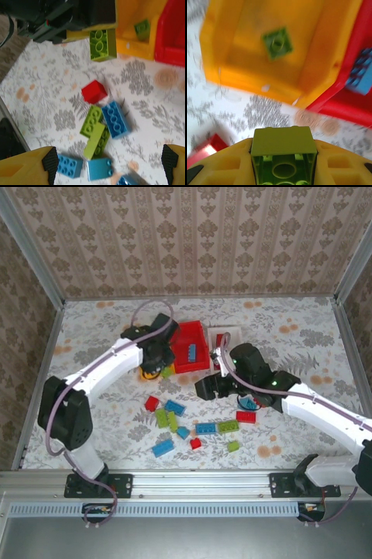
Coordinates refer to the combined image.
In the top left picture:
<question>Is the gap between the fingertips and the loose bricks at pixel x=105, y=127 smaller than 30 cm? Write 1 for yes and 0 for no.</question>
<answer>1</answer>
